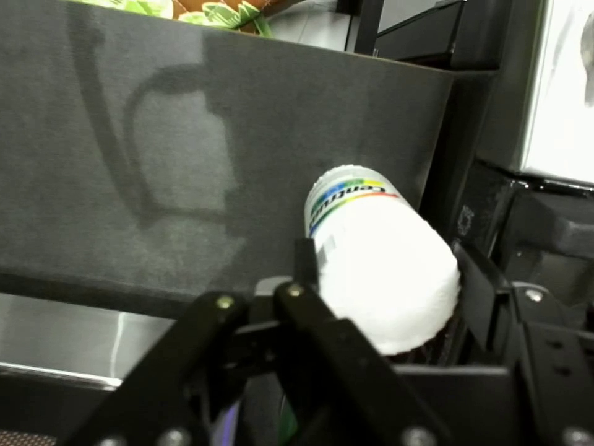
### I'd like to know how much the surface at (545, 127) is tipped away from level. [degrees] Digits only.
17

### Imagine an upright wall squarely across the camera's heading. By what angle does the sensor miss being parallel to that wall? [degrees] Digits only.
71

